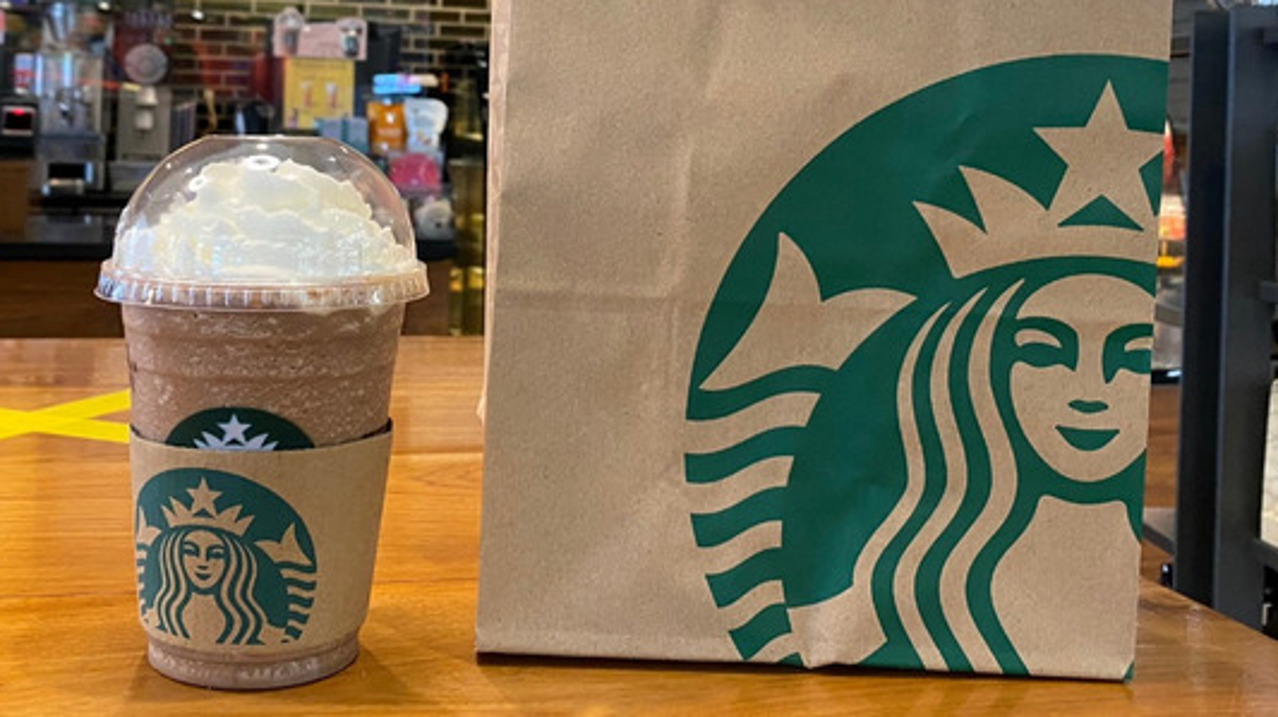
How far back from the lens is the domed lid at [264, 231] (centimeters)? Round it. It's about 68 cm away.
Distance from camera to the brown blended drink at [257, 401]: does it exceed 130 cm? no
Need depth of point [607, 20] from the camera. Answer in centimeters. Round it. I'd estimate 70 cm.
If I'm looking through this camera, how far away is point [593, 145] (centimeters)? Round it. Close to 70 cm.
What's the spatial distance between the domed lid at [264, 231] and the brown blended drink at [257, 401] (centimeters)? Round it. Best guess: 6 cm.
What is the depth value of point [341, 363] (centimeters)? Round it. Around 68 cm.
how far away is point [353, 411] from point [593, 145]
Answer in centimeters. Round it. I get 12 cm.
